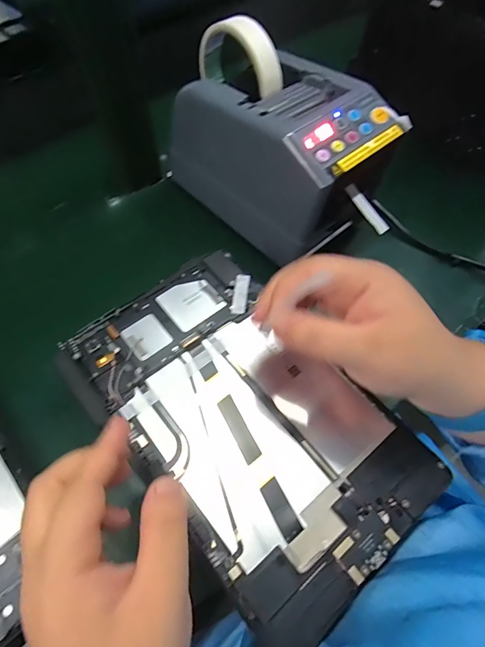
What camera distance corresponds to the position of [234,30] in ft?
1.036

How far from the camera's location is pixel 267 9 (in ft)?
3.765

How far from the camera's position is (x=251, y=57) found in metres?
0.319

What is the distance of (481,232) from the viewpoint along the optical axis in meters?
0.550

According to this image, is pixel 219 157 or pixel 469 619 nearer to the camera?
pixel 469 619

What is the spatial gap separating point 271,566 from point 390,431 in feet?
0.367

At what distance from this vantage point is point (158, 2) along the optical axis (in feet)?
4.121

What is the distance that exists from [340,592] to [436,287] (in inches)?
11.70

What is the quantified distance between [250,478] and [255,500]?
13 mm

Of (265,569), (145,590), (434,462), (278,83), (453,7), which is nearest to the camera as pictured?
(145,590)

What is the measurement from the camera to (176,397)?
10.63 inches

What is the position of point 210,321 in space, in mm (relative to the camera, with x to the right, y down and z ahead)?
(-24, -2, 299)

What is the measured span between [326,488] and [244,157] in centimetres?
26.4

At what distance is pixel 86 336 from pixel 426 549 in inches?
10.82

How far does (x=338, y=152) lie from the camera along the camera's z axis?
0.293 meters

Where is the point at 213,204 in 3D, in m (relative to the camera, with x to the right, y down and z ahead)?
(-0.031, -0.126, 0.414)

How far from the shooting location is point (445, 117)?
479 mm

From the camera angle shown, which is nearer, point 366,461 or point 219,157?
point 366,461

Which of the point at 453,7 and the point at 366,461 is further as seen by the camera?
the point at 453,7

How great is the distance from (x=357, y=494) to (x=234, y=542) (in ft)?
0.262

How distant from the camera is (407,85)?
1.596 ft

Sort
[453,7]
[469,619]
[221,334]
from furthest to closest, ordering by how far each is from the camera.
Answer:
1. [453,7]
2. [221,334]
3. [469,619]

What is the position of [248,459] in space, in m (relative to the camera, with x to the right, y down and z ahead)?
(0.004, 0.087, 0.250)
